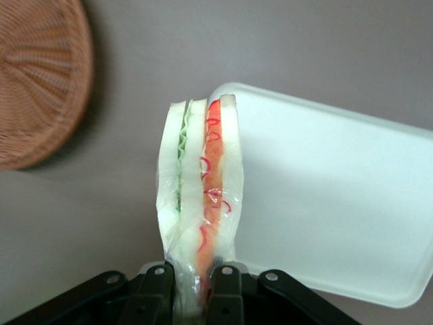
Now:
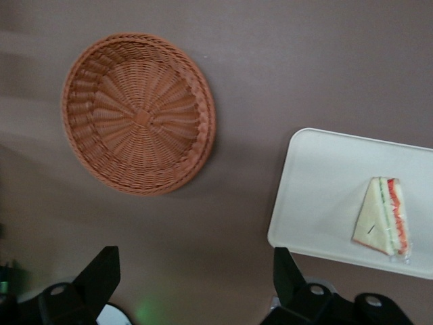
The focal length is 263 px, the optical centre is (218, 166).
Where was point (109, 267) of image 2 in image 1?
on the gripper
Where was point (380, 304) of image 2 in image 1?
on the gripper
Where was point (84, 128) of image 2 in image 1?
out of view
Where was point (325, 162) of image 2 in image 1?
[258, 136]
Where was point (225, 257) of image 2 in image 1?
[122, 267]
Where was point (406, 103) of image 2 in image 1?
[369, 58]
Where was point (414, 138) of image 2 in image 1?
[378, 109]
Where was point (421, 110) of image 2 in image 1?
[389, 69]
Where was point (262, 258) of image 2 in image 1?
hidden
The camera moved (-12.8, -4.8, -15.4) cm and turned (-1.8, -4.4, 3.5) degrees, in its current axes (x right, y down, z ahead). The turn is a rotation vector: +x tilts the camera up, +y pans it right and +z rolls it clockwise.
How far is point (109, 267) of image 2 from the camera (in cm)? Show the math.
Match in image 1: it moves with the camera, so can't triangulate
Depth: about 13.5 cm
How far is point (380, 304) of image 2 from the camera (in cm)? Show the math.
Match in image 1: it moves with the camera, so can't triangulate
Depth: about 9.2 cm
